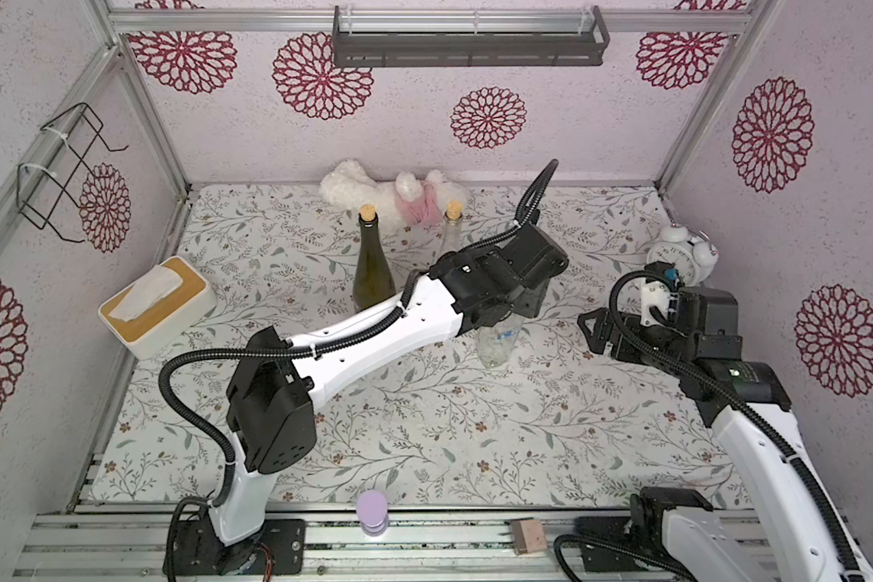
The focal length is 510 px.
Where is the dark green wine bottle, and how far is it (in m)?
(371, 271), 0.819 m
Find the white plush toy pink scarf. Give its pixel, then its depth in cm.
(409, 201), 105.5 cm
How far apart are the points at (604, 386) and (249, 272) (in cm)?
73.1
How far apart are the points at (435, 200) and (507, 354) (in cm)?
34.9
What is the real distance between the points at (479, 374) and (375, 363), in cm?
46.9
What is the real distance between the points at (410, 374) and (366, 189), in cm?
39.2
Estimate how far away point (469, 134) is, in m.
1.185
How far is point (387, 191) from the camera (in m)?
1.082
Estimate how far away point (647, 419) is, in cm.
88.0
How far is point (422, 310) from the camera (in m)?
0.525
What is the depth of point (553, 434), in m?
0.863
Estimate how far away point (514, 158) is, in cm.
123.4
